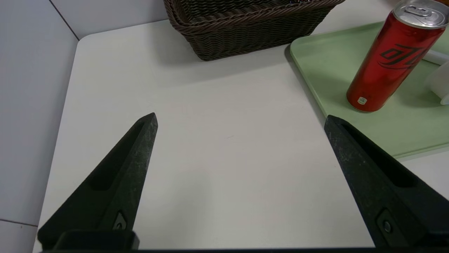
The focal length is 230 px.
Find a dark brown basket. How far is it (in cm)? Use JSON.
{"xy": [241, 25], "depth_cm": 34.6}
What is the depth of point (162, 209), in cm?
29.8
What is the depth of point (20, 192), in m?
0.303
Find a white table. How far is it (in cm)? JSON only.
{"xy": [217, 140], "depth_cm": 34.6}
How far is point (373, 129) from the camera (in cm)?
33.4
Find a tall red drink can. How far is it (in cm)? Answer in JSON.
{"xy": [390, 57], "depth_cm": 26.2}
